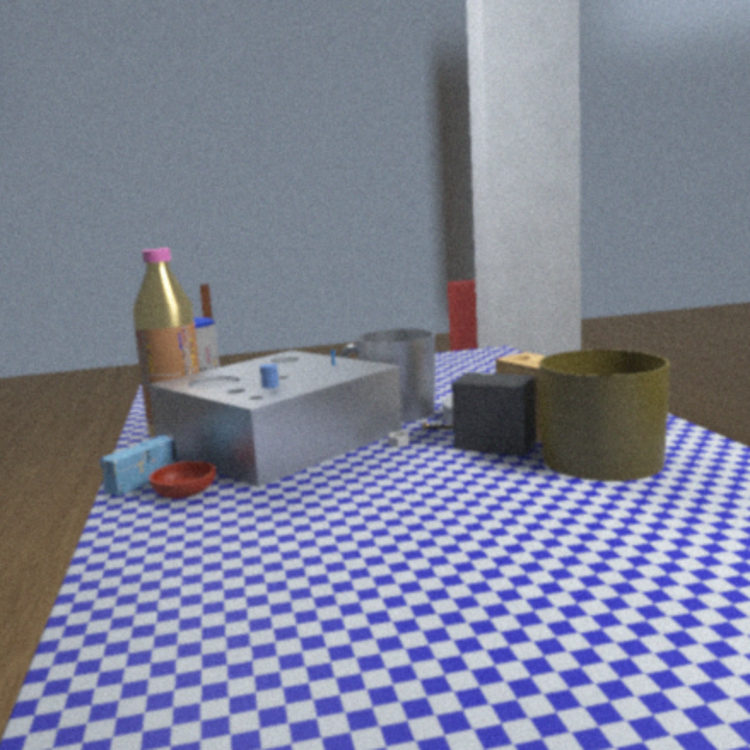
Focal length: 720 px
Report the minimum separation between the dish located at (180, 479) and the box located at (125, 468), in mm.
16mm
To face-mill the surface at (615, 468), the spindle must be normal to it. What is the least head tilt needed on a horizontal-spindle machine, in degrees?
2 deg
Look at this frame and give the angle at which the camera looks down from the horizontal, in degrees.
13 deg
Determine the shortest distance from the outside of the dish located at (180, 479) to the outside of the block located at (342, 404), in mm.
16mm
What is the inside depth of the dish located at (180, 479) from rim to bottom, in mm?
14mm
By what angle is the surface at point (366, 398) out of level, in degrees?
90 deg
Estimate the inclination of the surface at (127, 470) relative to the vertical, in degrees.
0 deg
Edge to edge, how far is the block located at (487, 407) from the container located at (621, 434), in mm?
14mm
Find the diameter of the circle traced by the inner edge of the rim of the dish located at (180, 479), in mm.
54mm
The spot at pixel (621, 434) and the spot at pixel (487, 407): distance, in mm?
131mm
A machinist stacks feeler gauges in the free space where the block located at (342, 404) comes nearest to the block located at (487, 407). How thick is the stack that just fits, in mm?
74mm
